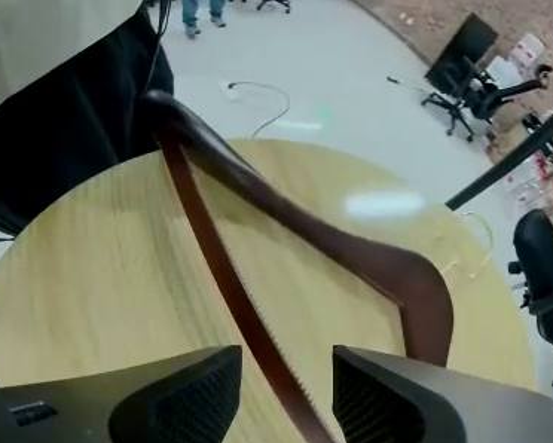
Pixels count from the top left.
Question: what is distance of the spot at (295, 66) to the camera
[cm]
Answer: It's 267.3cm away.

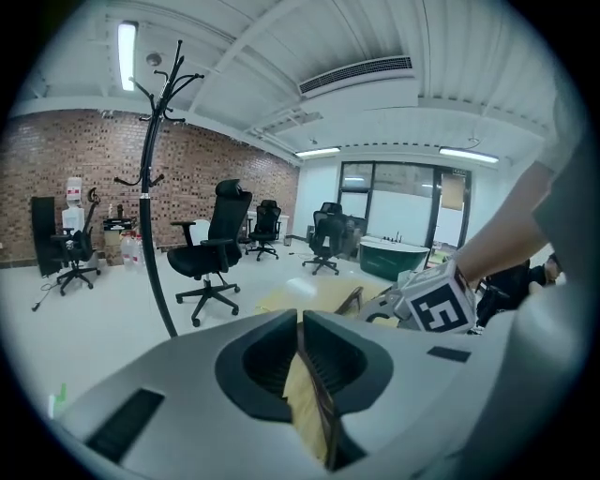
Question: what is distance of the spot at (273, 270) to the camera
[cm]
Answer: It's 363.8cm away.

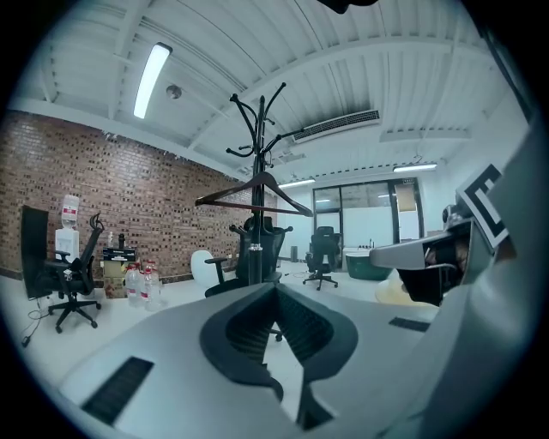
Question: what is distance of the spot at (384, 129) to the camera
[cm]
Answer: It's 223.5cm away.

